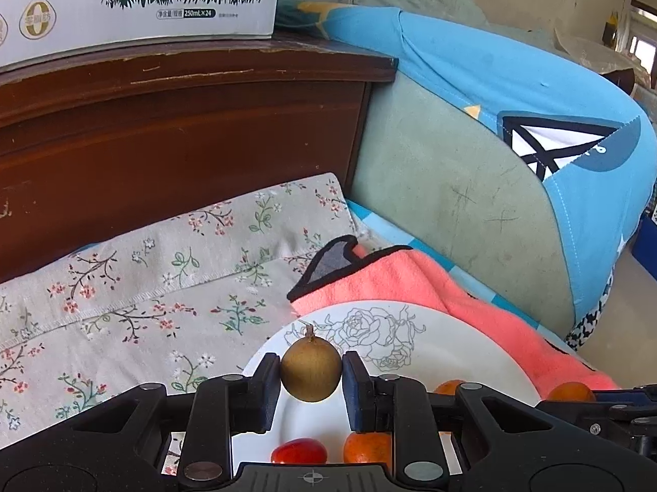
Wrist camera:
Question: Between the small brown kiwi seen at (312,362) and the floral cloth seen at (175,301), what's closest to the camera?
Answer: The small brown kiwi.

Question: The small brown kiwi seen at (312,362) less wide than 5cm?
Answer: Yes.

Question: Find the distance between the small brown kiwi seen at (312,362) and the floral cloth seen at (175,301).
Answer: 171mm.

